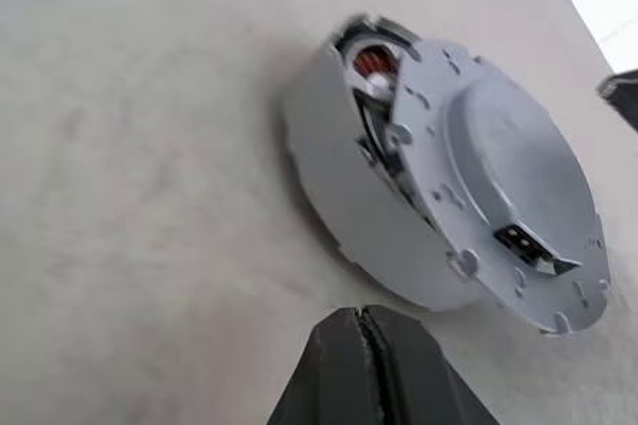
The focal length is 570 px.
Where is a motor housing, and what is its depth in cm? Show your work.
Pixel: (321, 166)
Edge pixels: (311, 61), (597, 318)
Span in the image = sqrt((597 - 311)^2 + (318 - 61)^2) = 385 px
Actual span: about 11.9 cm
Depth = focal length * actual span / span in the image = 570 * 11.9 / 385 = 17.6 cm
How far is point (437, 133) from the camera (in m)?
0.163
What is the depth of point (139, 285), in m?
0.125
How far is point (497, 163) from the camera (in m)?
0.160
